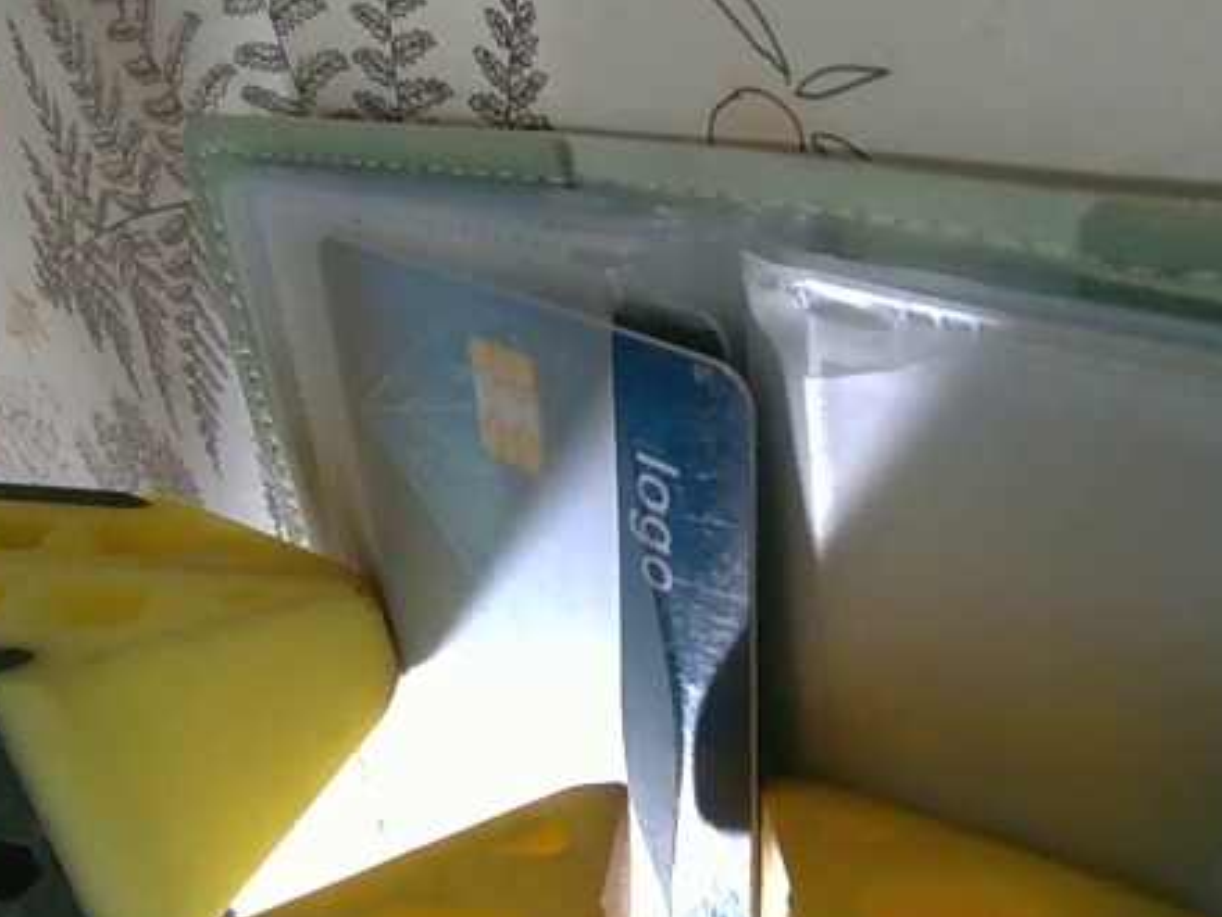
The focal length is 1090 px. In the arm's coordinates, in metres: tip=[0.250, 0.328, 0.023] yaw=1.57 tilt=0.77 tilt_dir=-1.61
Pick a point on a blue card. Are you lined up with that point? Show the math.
Blue card: at (679, 557)
Where the gripper would land if lowered straight down: (735, 799)
Error right in the image ≈ -0.007 m
Error up in the image ≈ 0.022 m
Image right, in the arm's axes = (cos(yaw), sin(yaw)) = (cos(1.57), sin(1.57)) = (0.001, 1.000)
Image up, in the arm's axes = (-sin(yaw), cos(yaw)) = (-1.000, 0.001)
Move = error right · image right + error up · image up = -0.007 · (0.001, 1.000) + 0.022 · (-1.000, 0.001) = (-0.022, -0.007) m
New position = tip + move = (0.250, 0.328) + (-0.022, -0.007) = (0.228, 0.321) m
Distance to move = √((-0.022)² + (-0.007)²) = 0.023 m
Lined up (within 0.02 m)? 0.023 ≥ 0.02, so no
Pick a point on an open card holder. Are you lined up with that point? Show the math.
Open card holder: at (895, 193)
Where the gripper would land if lowered straight down: (735, 799)
Error right in the image ≈ 0.010 m
Error up in the image ≈ 0.055 m
Image right, in the arm's axes = (cos(yaw), sin(yaw)) = (cos(1.57), sin(1.57)) = (0.001, 1.000)
Image up, in the arm's axes = (-sin(yaw), cos(yaw)) = (-1.000, 0.001)
Move = error right · image right + error up · image up = 0.010 · (0.001, 1.000) + 0.055 · (-1.000, 0.001) = (-0.055, 0.010) m
New position = tip + move = (0.250, 0.328) + (-0.055, 0.010) = (0.195, 0.338) m
Distance to move = √((-0.055)² + 0.010²) = 0.056 m
Lined up (within 0.02 m)? 0.056 ≥ 0.02, so no
